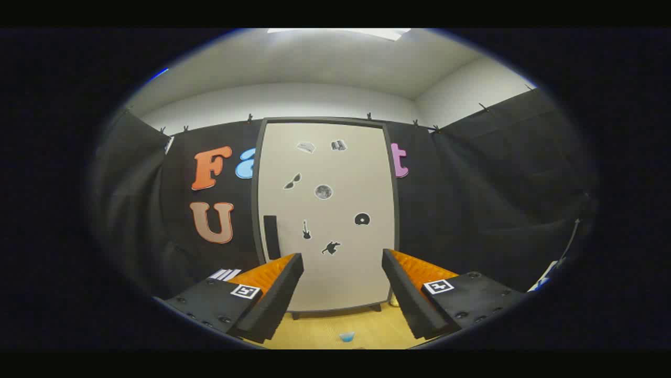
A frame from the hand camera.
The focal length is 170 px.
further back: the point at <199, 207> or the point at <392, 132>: the point at <392, 132>
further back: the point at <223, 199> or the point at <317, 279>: the point at <223, 199>
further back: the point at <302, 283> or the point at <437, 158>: the point at <437, 158>
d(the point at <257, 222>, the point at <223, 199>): 68.5 cm
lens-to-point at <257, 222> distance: 41.7 cm
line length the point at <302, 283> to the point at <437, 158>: 137.7 cm
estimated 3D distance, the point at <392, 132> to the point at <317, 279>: 128.5 cm
